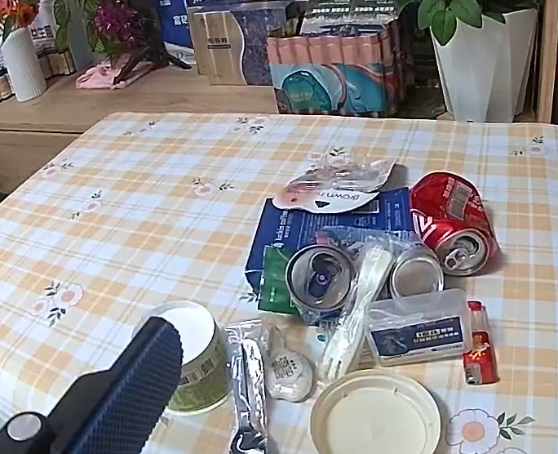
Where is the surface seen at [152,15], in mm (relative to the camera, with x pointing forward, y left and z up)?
(1136, 330, 504)

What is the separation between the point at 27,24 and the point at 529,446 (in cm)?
139.6

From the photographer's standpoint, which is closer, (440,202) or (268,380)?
(268,380)

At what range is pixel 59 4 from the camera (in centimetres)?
114.2

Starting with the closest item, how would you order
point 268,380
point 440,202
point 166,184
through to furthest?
point 268,380 < point 440,202 < point 166,184

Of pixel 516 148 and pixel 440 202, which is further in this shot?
pixel 516 148

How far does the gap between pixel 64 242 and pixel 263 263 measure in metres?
0.321

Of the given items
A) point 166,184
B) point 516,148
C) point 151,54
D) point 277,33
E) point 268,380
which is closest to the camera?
point 268,380

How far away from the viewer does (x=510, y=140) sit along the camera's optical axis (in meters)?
0.623

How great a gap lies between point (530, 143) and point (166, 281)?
0.491 meters

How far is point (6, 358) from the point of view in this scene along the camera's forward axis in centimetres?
45.4

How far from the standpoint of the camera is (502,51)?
0.621m

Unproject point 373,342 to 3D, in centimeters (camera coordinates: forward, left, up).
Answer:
(36.5, -6.8, -8.7)

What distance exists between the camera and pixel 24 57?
1206 mm

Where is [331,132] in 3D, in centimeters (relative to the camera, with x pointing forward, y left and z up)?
(71.8, -7.5, 13.6)

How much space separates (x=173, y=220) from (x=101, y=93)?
2.335 ft

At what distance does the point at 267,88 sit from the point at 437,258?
2.145ft

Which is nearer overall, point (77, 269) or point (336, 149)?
point (77, 269)

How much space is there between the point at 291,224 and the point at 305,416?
19.0cm

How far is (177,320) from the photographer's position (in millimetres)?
402

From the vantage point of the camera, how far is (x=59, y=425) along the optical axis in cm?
7.9

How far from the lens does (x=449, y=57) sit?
666 mm

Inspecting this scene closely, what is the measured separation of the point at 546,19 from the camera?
550 millimetres
